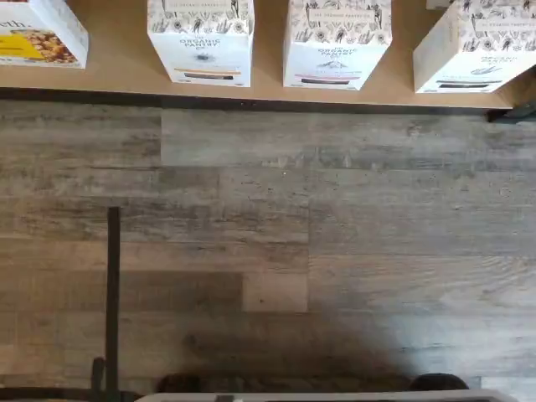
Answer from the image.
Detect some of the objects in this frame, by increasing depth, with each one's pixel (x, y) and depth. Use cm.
- white cardboard box: [329, 43], 60.6 cm
- white cardboard box: [476, 45], 60.7 cm
- white cardboard box: [207, 42], 61.7 cm
- white cardboard box: [37, 33], 64.2 cm

